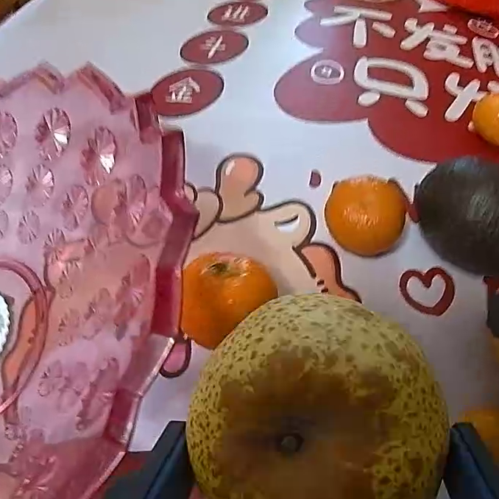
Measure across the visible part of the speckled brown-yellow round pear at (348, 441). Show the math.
True span ~ 6.1 cm
Edges: (190, 398), (443, 468)
Span in the image = sqrt((443 - 190)**2 + (468 - 398)**2) = 263 px
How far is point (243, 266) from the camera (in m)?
0.189
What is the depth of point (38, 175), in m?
0.214
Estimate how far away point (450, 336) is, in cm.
22.0
